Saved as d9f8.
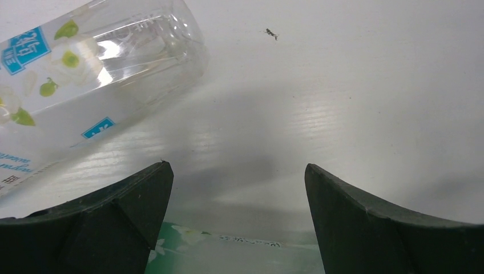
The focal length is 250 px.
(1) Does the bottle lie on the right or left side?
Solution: left
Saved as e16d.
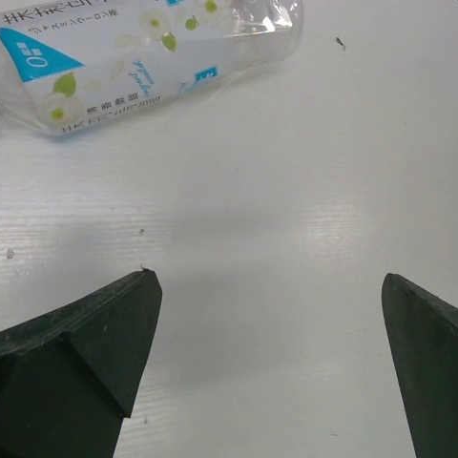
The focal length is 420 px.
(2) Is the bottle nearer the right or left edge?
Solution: left
